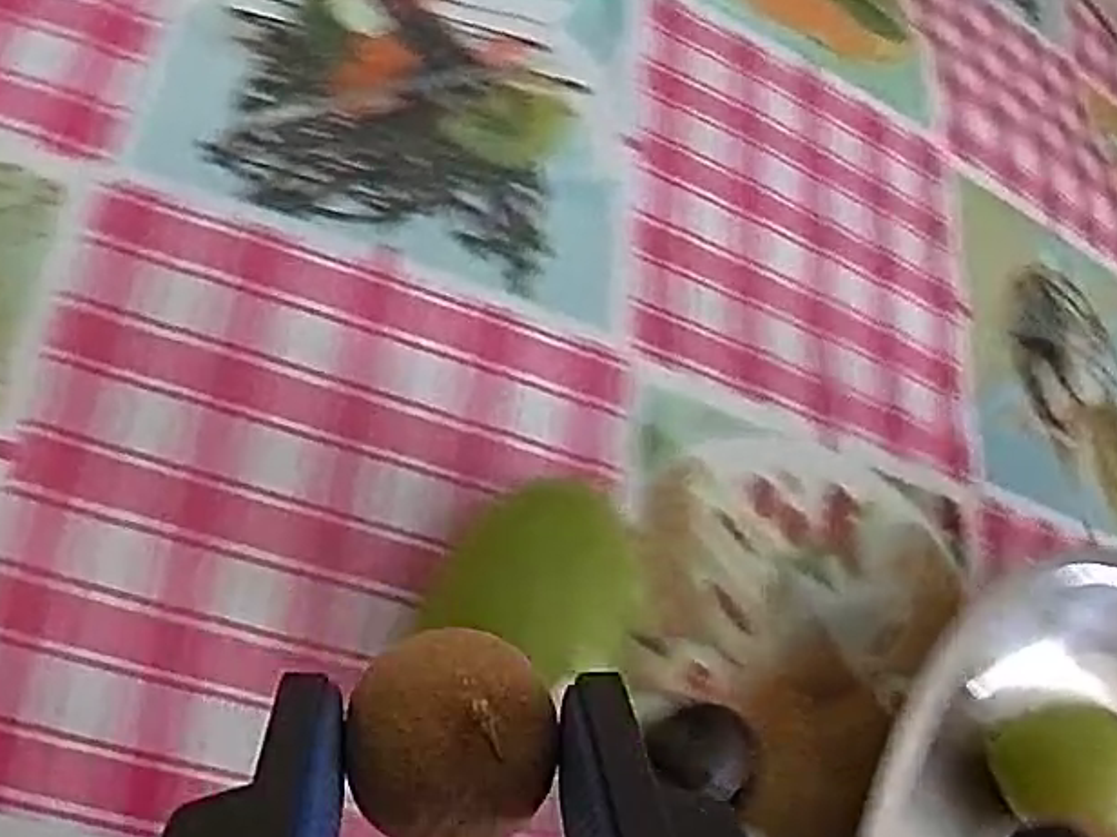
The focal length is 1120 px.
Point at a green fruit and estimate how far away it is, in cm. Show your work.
Pixel: (539, 571)
Endpoints: (458, 538), (641, 615)
Size in the image = √((641 - 458)² + (615 - 538)²) = 199 px
Actual size ≈ 3.7 cm
Distance from the camera = focal length × actual size / size in the image = 1120 × 3.7 / 199 = 20.8 cm
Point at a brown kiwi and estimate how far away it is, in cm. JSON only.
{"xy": [448, 727], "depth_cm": 11.6}
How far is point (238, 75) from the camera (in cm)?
23.7
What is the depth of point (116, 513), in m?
0.194
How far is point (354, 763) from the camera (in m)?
0.120
